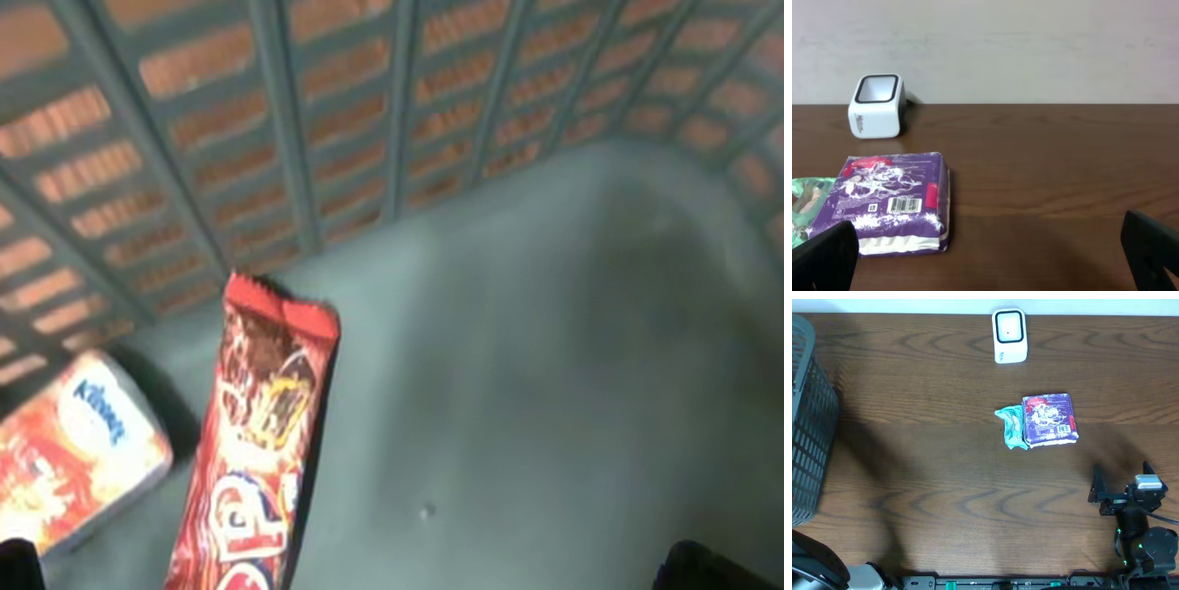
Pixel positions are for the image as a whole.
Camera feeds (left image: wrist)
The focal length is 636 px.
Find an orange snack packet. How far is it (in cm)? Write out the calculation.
Position in the image: (55, 453)
Endpoints: (17, 409), (102, 518)
Size in the image = sqrt((102 - 17)^2 + (518 - 409)^2) = 138 px
Physical size: about 5.2 cm
Distance = focal length * physical size / size in the image = 636 * 5.2 / 138 = 24.0 cm
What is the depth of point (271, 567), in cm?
23.8
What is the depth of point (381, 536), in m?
0.259
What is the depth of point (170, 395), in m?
0.267
